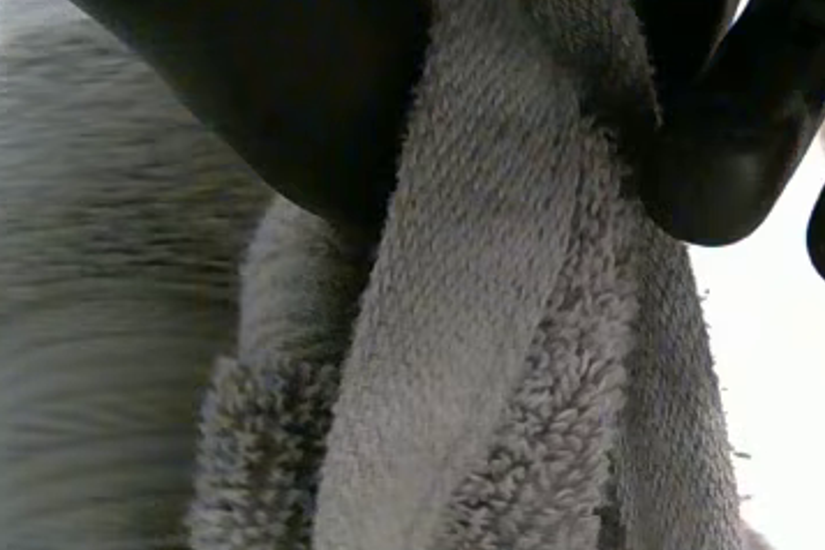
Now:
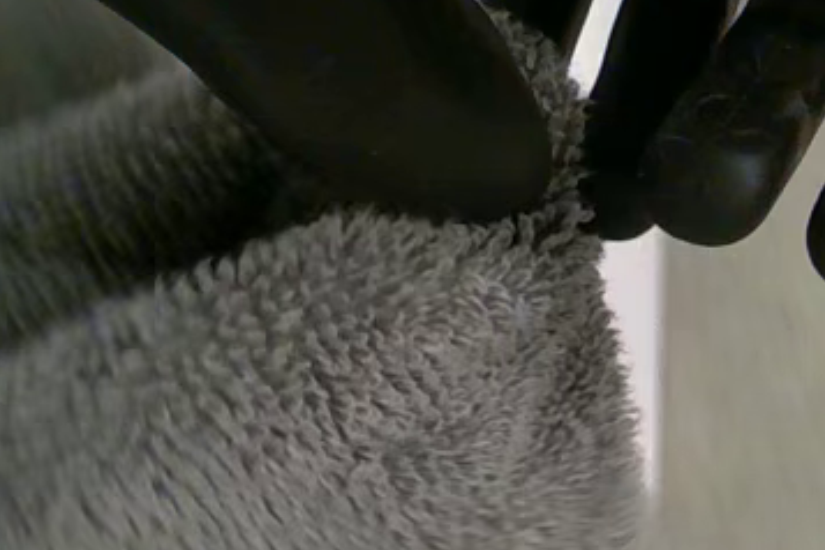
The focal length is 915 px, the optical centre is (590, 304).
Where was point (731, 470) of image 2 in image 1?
out of view
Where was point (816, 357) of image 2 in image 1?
out of view
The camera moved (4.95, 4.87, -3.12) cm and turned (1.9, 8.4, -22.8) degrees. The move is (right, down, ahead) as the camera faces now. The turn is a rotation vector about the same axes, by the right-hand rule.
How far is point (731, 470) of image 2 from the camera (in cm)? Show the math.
In image 1: out of view, so can't triangulate
Depth ~ 65.5 cm
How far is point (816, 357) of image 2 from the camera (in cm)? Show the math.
In image 1: out of view, so can't triangulate
Depth ~ 66.7 cm
